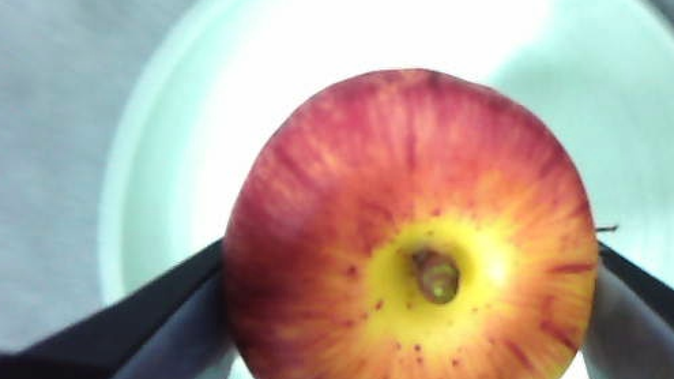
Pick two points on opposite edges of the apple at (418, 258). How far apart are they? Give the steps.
Physical size ≈ 6.6 cm
Endpoints: (223, 263), (596, 254)
Size in the image = √((596 - 223)² + (263 - 254)²) = 373 px
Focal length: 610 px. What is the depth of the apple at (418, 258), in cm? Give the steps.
Distance = focal length · physical size / size in the image = 610 · 6.6 / 373 = 10.8 cm
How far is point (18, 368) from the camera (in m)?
0.073
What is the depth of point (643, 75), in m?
0.202
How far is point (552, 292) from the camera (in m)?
0.105
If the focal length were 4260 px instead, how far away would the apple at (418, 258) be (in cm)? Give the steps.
Distance = focal length · physical size / size in the image = 4260 · 6.6 / 373 = 75.4 cm
